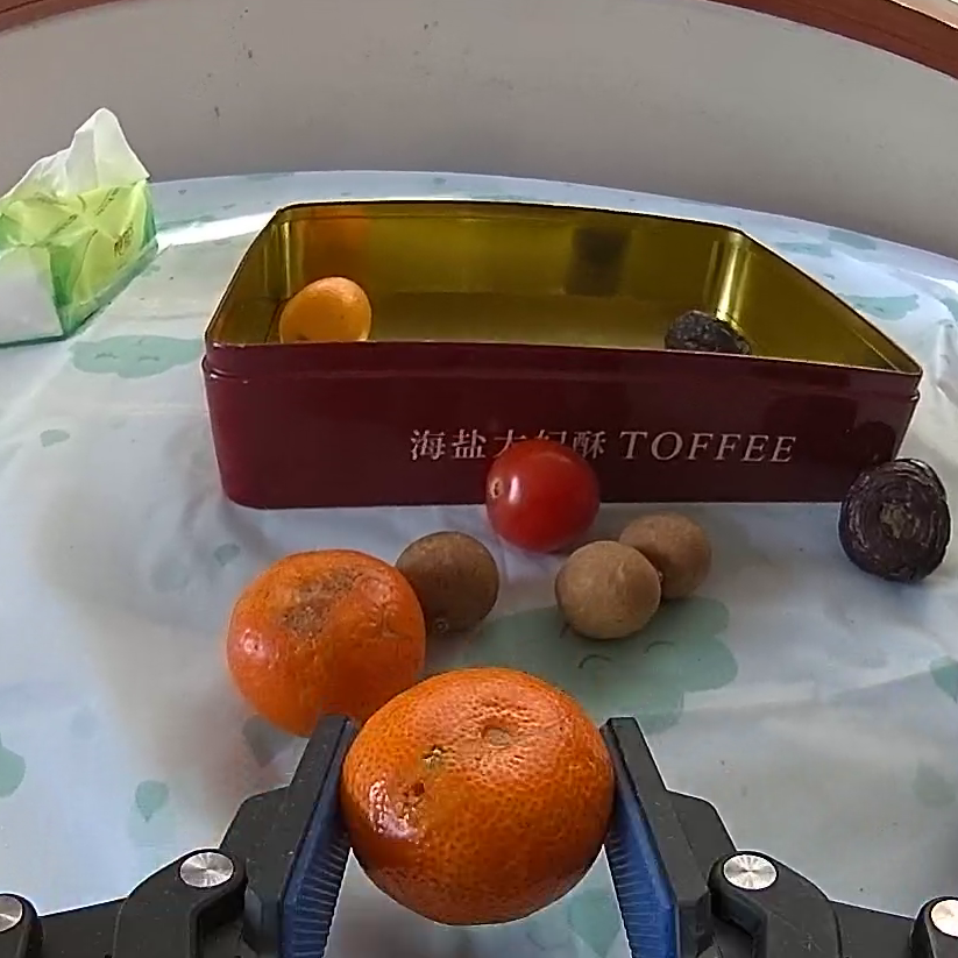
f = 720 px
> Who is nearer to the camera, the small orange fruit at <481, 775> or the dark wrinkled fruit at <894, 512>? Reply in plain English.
The small orange fruit is nearer.
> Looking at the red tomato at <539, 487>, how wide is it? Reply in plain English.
Best guess: 3.0 centimeters.
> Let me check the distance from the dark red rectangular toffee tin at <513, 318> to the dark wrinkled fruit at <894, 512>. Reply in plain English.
Just about 20.0 centimeters.
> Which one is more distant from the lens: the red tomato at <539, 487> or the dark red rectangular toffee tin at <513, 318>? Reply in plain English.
Farther: the dark red rectangular toffee tin
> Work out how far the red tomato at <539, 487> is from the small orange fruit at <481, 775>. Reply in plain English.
Estimated: 10.5 centimeters.
